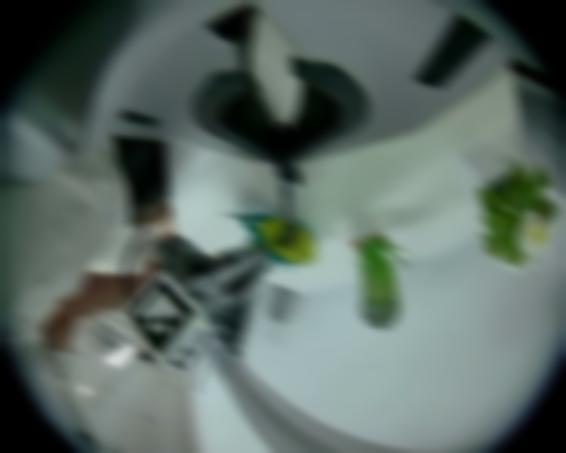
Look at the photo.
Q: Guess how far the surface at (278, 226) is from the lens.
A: about 20.9 cm
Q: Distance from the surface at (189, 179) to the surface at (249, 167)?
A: about 12.3 cm
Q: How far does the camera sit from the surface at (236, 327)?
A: about 59.2 cm
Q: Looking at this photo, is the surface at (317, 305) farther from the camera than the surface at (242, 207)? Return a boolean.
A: true
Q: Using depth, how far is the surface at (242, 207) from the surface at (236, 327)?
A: about 69.5 cm
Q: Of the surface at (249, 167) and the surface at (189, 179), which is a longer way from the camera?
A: the surface at (189, 179)
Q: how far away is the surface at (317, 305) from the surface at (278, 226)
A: about 58.6 cm
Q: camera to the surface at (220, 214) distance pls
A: about 25.7 cm
